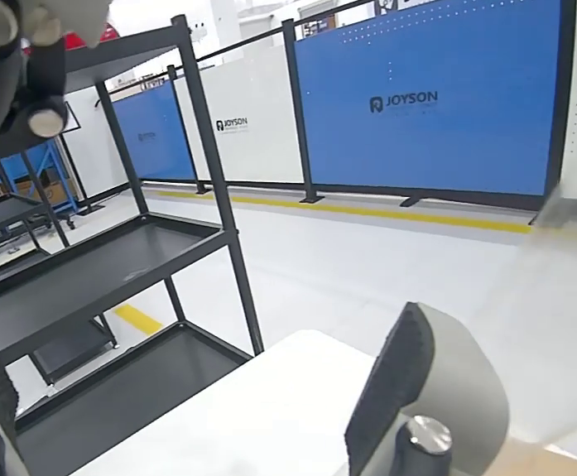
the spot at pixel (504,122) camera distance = 2.21 metres.
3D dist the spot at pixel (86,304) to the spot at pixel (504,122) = 2.23 metres.
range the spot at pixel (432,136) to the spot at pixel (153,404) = 2.18 metres.
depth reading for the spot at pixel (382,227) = 2.42 metres.
